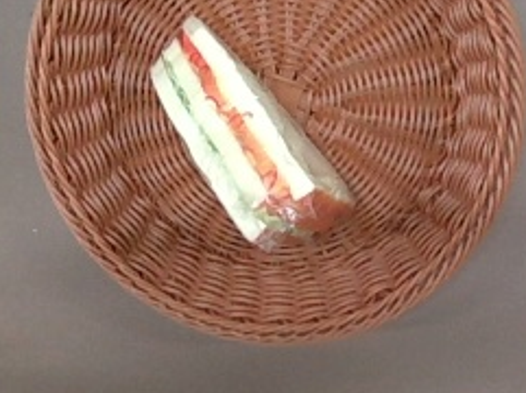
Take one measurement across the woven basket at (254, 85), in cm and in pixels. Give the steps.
Real span ~ 28.9 cm
Opposite edges: (27, 85), (524, 85)
Span in the image = 524 - 27 = 497 px
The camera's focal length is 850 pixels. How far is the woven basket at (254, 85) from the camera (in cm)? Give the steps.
Distance from the camera = focal length * real span / span in the image = 850 * 28.9 / 497 = 49.4 cm
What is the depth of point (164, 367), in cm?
60.9
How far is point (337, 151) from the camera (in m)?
0.54
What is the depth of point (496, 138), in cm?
50.1
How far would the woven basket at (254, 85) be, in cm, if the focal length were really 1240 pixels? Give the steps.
Distance from the camera = focal length * real span / span in the image = 1240 * 28.9 / 497 = 72.1 cm
